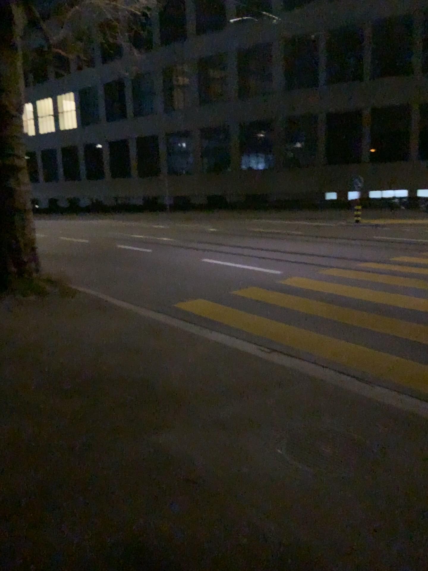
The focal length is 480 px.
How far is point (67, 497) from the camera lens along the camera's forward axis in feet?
8.40

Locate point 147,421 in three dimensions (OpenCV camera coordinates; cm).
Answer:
(-47, 102, 343)

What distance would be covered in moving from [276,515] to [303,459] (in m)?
0.58

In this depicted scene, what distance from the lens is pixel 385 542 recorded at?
7.09 ft

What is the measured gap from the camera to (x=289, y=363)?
4707mm

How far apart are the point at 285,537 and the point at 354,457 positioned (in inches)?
35.0

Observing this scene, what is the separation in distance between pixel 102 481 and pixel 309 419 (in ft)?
5.01

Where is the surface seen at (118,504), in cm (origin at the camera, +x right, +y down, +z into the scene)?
(-49, 117, 249)

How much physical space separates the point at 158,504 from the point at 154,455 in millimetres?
493

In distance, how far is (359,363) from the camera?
458 cm

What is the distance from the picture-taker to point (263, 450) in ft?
9.82

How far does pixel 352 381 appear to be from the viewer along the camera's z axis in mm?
4195

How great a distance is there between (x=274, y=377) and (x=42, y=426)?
2.02 m

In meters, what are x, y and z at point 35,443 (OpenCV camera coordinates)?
(-1.16, 1.07, 3.12)

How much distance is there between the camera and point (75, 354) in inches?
194

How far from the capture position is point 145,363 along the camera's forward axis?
472cm

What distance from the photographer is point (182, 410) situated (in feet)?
11.9
